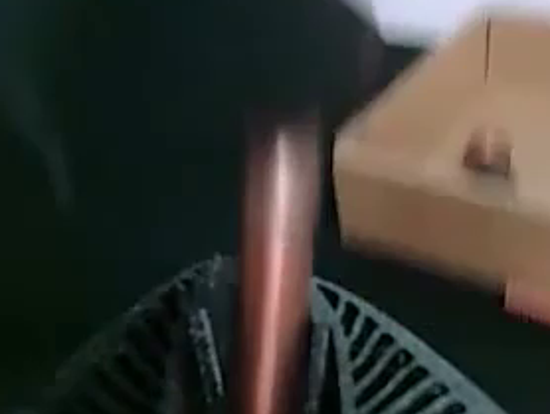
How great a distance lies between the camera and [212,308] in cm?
12.4

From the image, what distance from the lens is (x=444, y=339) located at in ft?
1.001

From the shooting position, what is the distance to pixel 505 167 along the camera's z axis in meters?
0.386

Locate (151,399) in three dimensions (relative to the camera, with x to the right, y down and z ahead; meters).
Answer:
(-0.014, 0.022, 0.105)

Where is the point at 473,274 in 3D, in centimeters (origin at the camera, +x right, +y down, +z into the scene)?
(7.3, 2.5, 32.6)

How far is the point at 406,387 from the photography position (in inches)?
4.12

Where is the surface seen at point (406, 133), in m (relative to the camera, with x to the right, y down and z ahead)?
(0.062, -0.034, 0.415)

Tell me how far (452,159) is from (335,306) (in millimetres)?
284

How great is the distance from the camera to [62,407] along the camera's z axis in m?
0.099

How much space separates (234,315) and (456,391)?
0.033 meters

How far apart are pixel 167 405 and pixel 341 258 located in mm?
248

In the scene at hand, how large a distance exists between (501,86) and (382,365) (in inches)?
14.19

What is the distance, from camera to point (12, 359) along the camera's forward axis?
322mm

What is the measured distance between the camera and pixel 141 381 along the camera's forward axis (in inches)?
4.25

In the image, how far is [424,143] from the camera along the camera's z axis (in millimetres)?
415

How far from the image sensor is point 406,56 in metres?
0.502

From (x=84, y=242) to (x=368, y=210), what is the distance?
0.399ft

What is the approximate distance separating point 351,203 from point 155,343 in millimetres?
233
